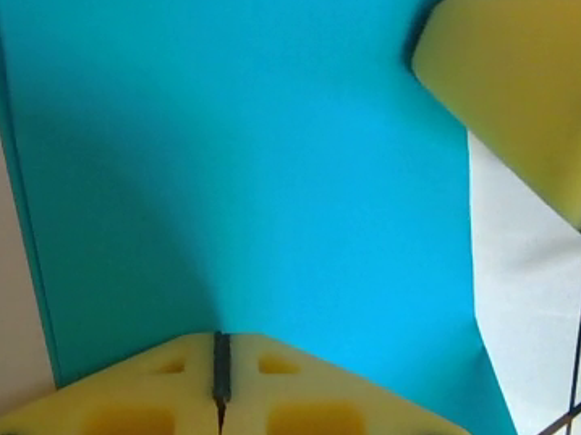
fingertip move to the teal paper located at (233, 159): 0.2 centimeters to the right, 3.0 centimeters up, 0.8 centimeters forward
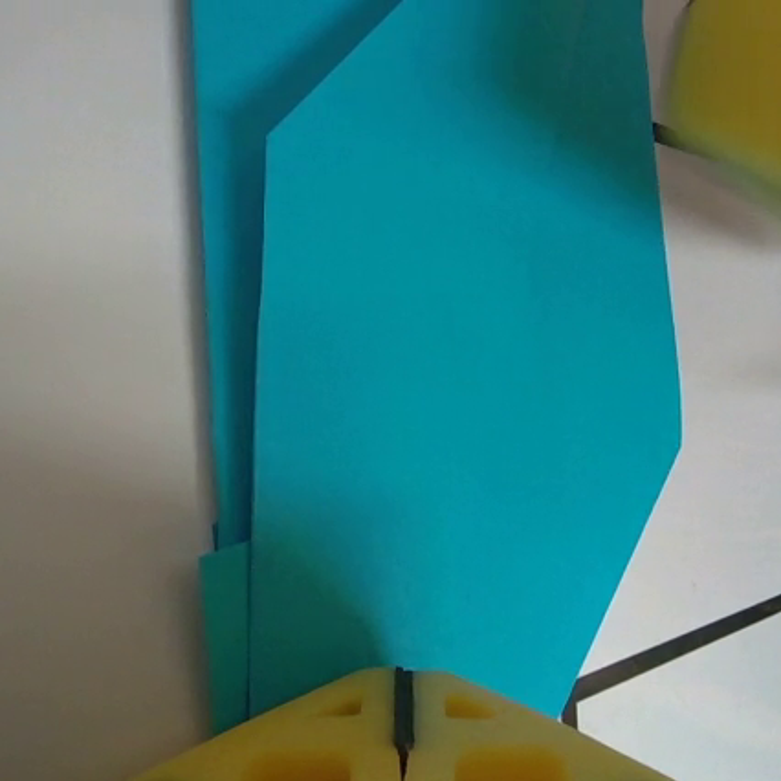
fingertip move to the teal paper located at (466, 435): 0.9 centimeters to the right, 2.6 centimeters up, 2.6 centimeters forward
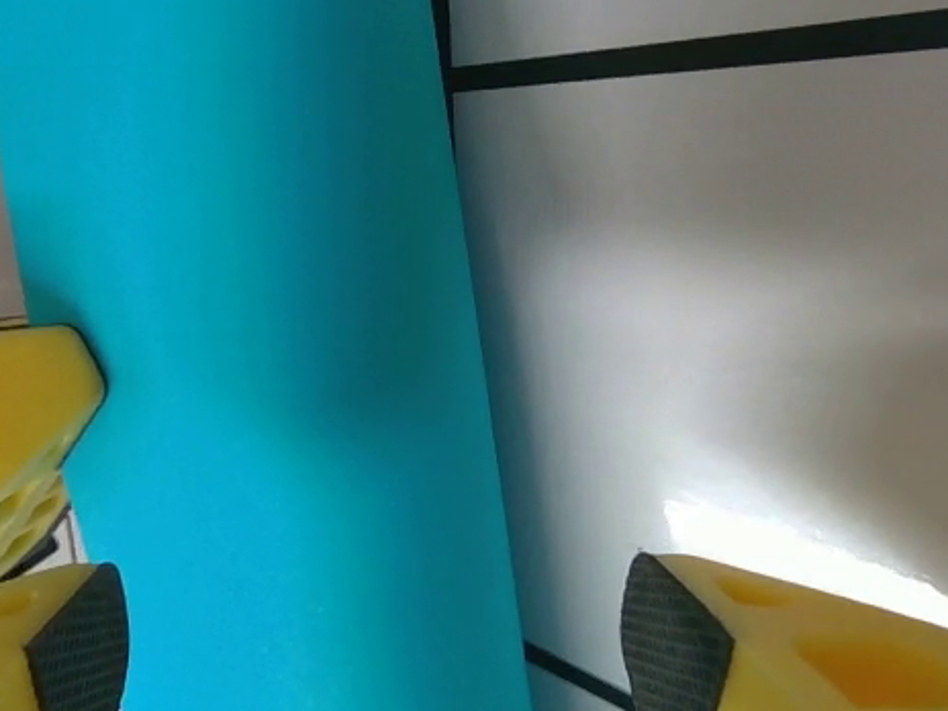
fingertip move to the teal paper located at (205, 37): 2.4 centimeters to the left, 5.5 centimeters up, 5.2 centimeters forward
